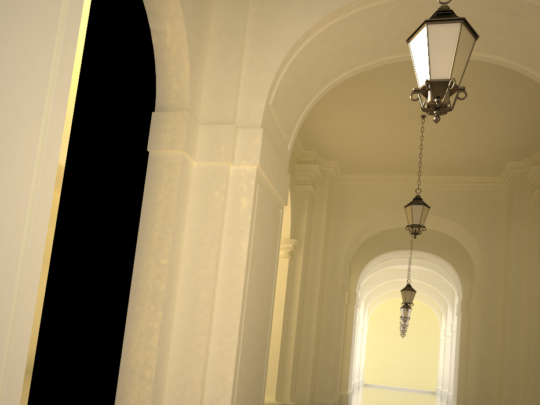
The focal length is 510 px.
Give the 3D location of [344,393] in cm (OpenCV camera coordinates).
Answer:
(260, 657, 1681)

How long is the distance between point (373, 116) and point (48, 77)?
904 centimetres

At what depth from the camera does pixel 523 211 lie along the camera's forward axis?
39.5ft

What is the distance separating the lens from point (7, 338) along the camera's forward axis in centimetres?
219

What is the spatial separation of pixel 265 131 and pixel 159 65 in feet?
4.39

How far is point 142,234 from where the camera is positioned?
17.6ft

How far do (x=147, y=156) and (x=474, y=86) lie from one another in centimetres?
644

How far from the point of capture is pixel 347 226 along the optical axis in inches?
552

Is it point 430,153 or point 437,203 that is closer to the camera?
point 430,153

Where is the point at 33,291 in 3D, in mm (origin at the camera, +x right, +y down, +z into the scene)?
(-1093, 407, 2321)

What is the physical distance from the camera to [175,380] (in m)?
5.10

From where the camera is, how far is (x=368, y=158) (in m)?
13.0

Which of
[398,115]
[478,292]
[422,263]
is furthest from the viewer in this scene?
[422,263]

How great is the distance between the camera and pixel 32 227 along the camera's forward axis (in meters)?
2.34

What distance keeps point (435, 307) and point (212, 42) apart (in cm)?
3017

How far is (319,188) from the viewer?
44.3 feet

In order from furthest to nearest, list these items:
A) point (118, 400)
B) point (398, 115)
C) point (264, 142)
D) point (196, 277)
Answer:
point (398, 115), point (264, 142), point (196, 277), point (118, 400)

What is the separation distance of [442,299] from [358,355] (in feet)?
19.4

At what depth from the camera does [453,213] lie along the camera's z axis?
13.4 meters

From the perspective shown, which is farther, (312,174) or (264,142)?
(312,174)

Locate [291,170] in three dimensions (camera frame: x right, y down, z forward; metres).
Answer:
(0.52, -0.75, 12.33)

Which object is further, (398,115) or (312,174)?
(312,174)

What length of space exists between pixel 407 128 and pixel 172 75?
679cm
